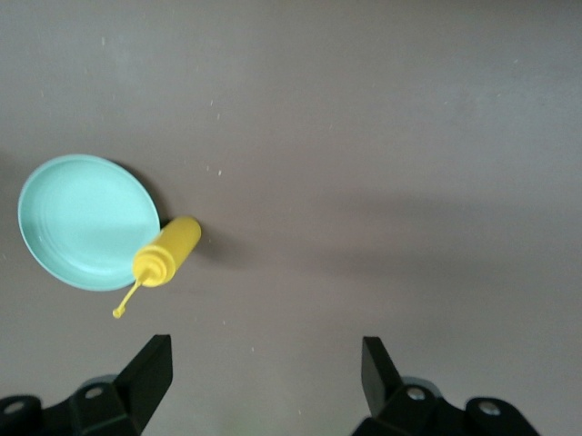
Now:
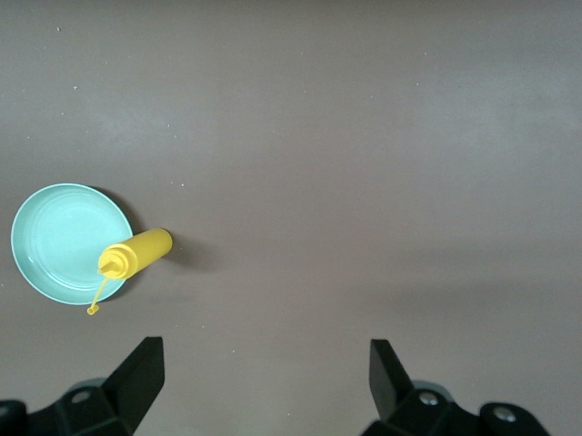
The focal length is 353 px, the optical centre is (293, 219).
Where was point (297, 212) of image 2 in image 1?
[343, 217]
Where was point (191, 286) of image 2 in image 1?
[216, 281]
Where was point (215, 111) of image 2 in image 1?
[268, 93]
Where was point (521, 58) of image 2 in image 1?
out of view
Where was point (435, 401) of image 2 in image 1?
on the gripper
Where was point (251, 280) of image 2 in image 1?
[282, 281]
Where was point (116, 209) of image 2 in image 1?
[143, 191]
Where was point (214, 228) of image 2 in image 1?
[249, 223]
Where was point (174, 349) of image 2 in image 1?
[190, 341]
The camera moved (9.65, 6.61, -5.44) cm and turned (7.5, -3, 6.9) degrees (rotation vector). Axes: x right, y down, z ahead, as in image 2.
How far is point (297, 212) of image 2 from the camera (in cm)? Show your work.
In image 1: (343, 217)
Lens distortion: small
Corrected for the turn = (343, 217) rotated by (-7.5, 3, -6.9) degrees = (365, 256)
Parallax in x = 365 − 297 = 68 px
Pixels from centre = 365 − 293 = 72 px
Depth = (focal length × move right − pixels from centre × move ahead) ÷ parallax = (353 × 9.65 − 72 × (-5.44)) ÷ 68 = (3406.45 − (-391.68)) ÷ 68 = 3798.13 ÷ 68 = 55.9 cm
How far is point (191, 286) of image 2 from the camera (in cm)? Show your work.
In image 1: (216, 281)
Lens distortion: small
Corrected for the turn = (216, 281) rotated by (-7.5, 3, -6.9) degrees = (244, 337)
Parallax in x = 244 − 191 = 53 px
Pixels from centre = 244 − 293 = -49 px
Depth = (focal length × move right − pixels from centre × move ahead) ÷ parallax = (353 × 9.65 − (-49) × (-5.44)) ÷ 53 = (3406.45 − 266.56) ÷ 53 = 3139.89 ÷ 53 = 59.2 cm
